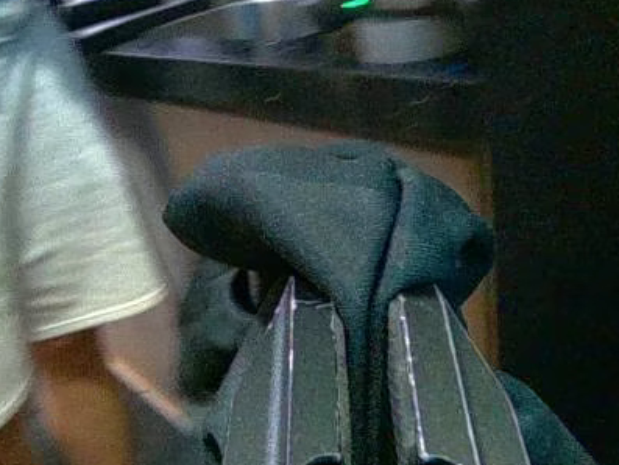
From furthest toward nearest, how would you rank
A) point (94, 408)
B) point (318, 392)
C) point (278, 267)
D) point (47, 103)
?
point (94, 408) > point (47, 103) > point (278, 267) > point (318, 392)

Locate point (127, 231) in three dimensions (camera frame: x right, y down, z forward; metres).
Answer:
(-0.223, 0.000, 0.768)

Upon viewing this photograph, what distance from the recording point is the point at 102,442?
37.75 inches

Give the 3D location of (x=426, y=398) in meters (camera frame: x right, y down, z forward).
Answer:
(0.013, 0.018, 0.072)

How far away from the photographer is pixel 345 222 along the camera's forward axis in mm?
90

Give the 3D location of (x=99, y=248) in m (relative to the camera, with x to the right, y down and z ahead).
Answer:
(-0.253, 0.020, 0.755)

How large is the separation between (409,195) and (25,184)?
67.0 cm

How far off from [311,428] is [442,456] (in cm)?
1.4

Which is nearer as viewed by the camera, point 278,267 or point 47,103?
point 278,267

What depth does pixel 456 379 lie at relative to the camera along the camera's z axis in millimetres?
74

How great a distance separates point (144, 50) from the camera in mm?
794

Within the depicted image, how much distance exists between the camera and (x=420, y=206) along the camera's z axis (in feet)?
0.306

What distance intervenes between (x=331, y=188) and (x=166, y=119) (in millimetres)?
735

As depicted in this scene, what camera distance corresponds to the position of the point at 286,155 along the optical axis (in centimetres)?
10.3

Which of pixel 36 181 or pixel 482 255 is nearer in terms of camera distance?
pixel 482 255

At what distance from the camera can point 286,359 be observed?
0.247 feet

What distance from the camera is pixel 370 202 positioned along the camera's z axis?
0.304 ft

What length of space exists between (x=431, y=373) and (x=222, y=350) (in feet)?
0.193

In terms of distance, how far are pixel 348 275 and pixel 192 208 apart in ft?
0.121

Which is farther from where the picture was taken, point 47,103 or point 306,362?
point 47,103

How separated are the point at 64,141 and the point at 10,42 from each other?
12.1 centimetres

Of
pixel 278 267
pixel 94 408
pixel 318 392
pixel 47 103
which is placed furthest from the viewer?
pixel 94 408

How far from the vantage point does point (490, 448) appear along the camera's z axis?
0.069 metres
